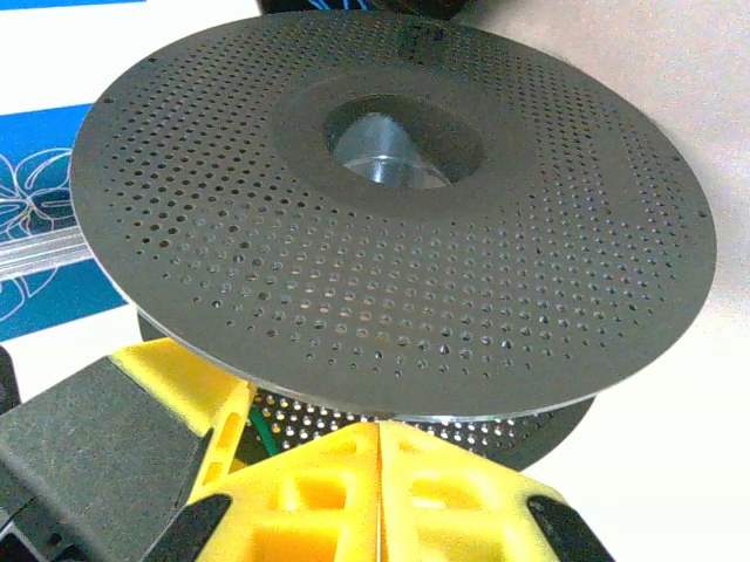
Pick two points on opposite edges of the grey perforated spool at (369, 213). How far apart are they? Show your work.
Actual size ≈ 17.9 cm
Edges: (72, 190), (714, 240)
Apparent size = sqrt((714 - 72)^2 + (240 - 190)^2) = 644 px
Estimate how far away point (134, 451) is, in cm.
10.9
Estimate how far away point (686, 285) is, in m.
0.123
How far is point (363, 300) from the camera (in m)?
0.107
